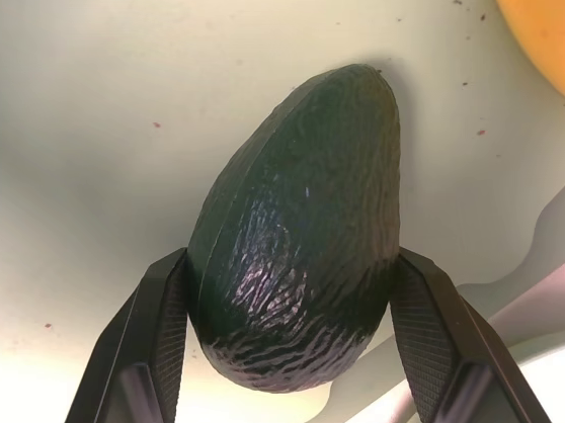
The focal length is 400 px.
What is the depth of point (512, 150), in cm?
13.6
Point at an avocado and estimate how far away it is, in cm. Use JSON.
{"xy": [294, 248], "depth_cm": 9.5}
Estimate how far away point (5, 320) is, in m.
0.145
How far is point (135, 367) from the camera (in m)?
0.079
